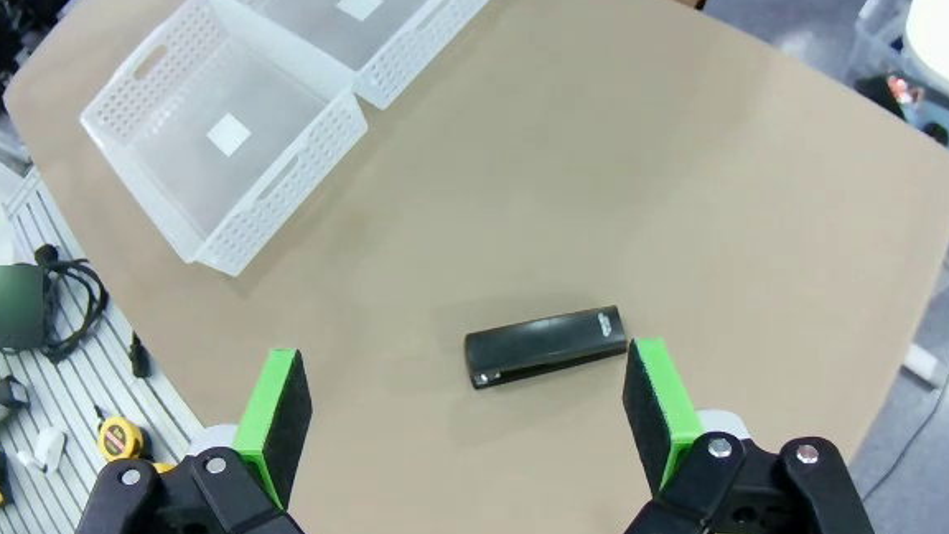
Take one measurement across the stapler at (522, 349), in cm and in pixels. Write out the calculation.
Real span ≈ 11.2 cm
Edge pixels: (466, 363), (622, 325)
Span in the image = √((622 − 466)² + (363 − 325)²) = 161 px
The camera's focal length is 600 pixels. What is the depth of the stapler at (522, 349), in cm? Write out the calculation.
Distance = focal length × real span / span in the image = 600 × 11.2 / 161 = 41.7 cm
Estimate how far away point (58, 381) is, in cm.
68.6
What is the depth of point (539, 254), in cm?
47.7
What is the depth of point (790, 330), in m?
0.399
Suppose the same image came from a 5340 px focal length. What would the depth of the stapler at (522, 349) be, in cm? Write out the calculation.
Distance = focal length × real span / span in the image = 5340 × 11.2 / 161 = 371.5 cm
